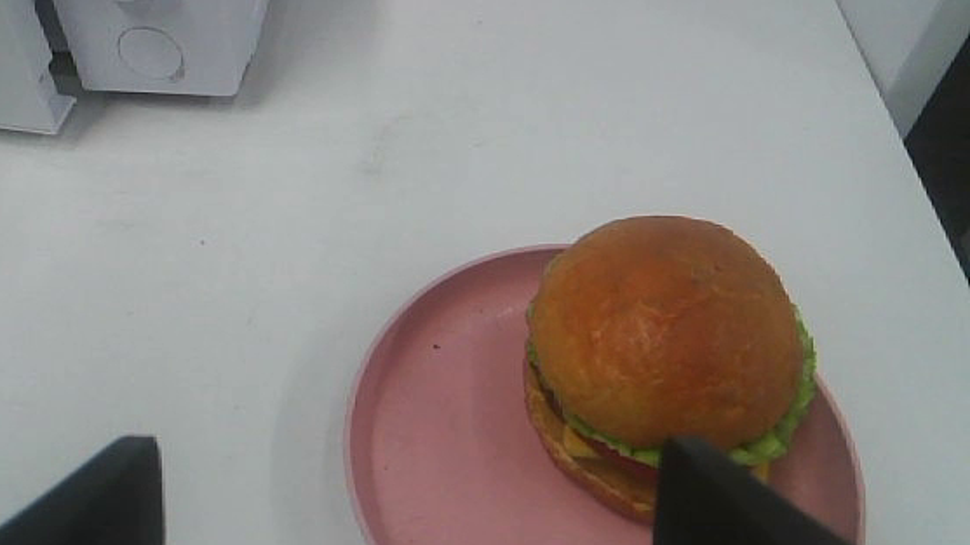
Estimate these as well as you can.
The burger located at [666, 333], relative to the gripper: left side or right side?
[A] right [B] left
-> A
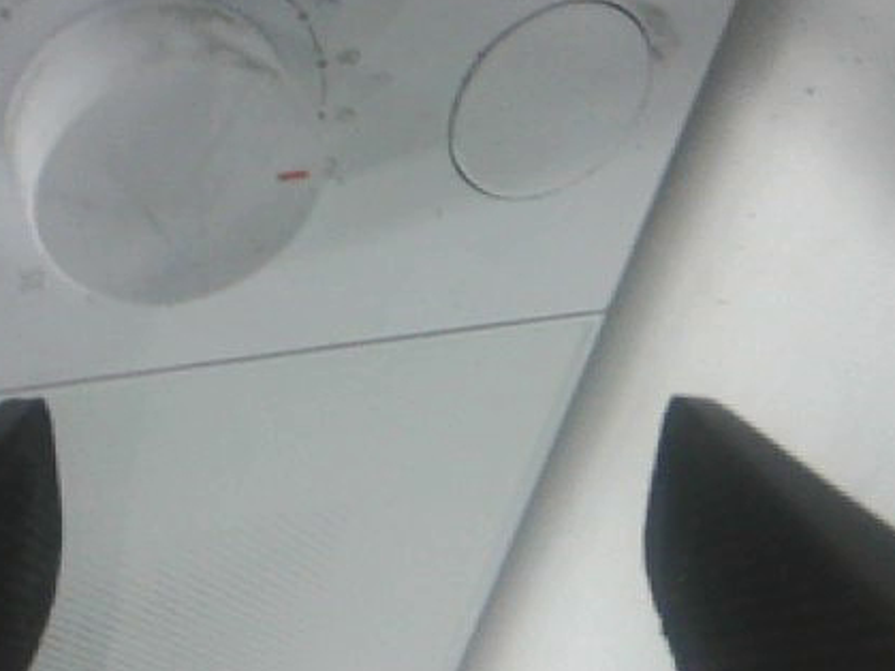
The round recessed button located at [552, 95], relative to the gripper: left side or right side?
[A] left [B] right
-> B
